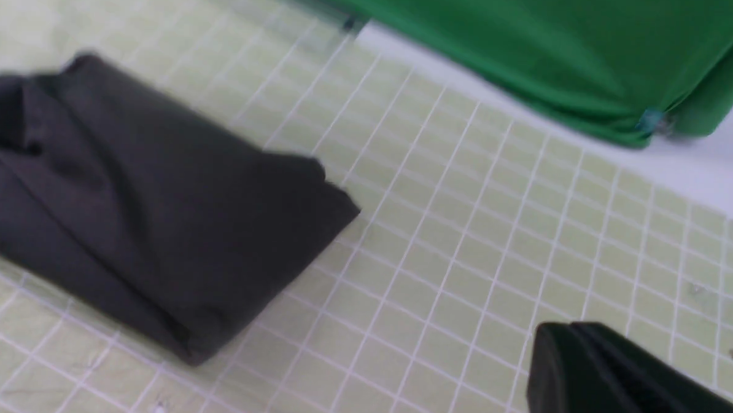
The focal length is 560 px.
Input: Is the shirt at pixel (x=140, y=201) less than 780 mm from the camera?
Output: yes
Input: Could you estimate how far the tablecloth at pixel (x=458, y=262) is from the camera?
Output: approx. 586 mm
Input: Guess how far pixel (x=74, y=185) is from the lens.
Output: approx. 510 mm
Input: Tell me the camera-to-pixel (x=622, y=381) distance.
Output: approx. 89 mm
